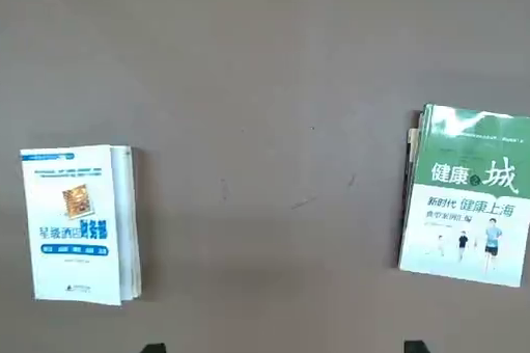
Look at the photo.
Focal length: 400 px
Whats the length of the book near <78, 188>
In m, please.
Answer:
0.235 m
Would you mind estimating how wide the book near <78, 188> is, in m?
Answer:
0.160 m
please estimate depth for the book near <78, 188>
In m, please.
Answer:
0.600 m
